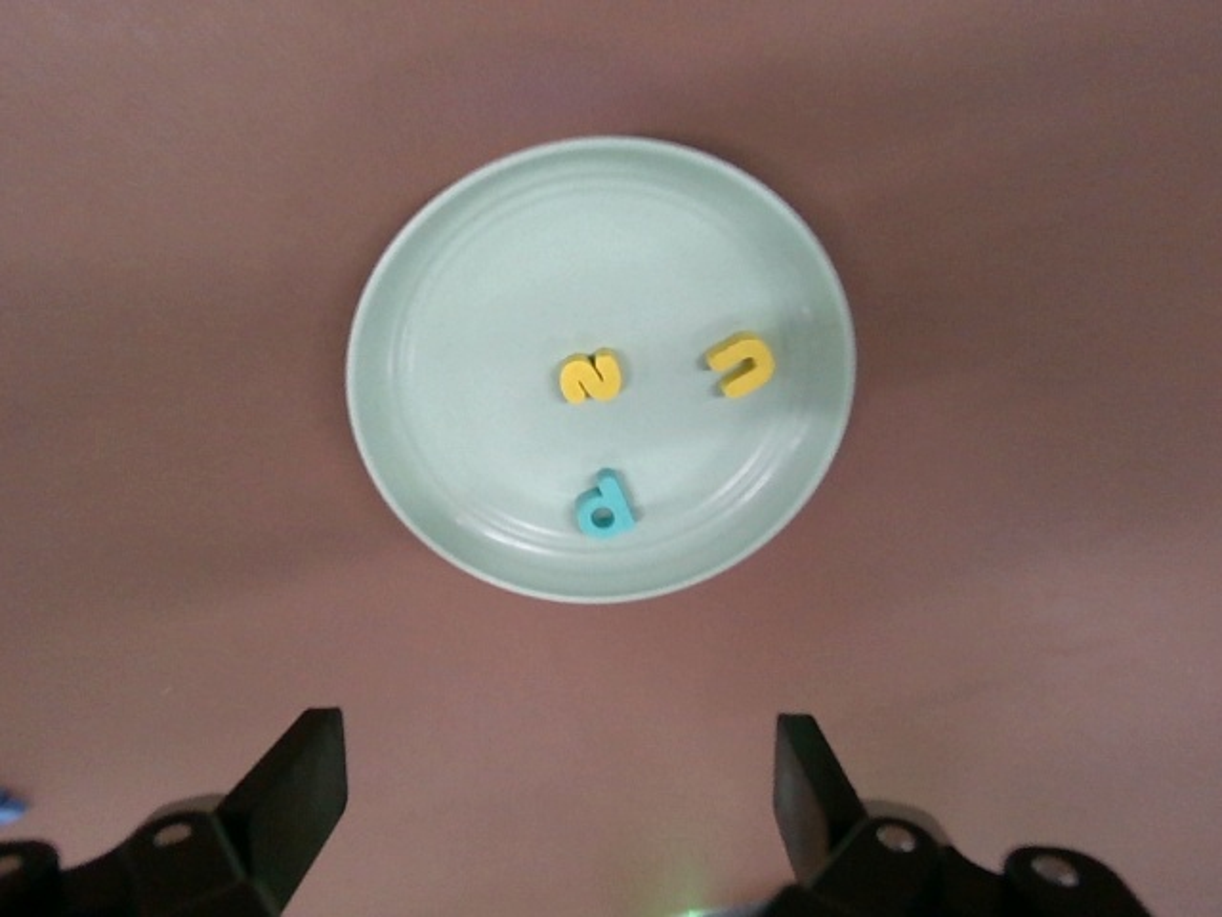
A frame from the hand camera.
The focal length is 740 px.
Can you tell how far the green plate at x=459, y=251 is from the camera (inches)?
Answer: about 10.9 in
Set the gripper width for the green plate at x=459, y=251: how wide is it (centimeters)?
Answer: about 19.5 cm
